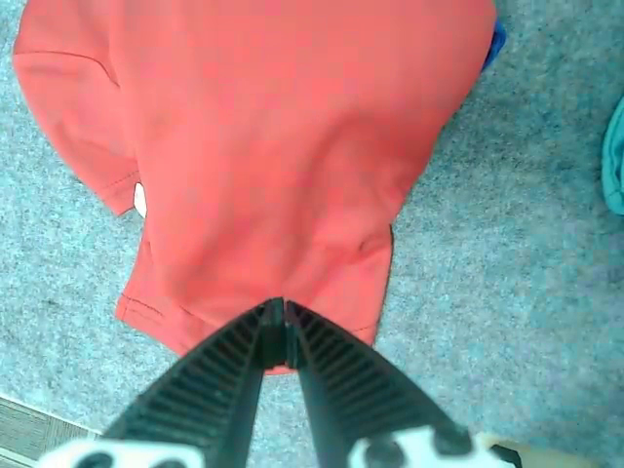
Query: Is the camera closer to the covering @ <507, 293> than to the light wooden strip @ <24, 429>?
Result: yep
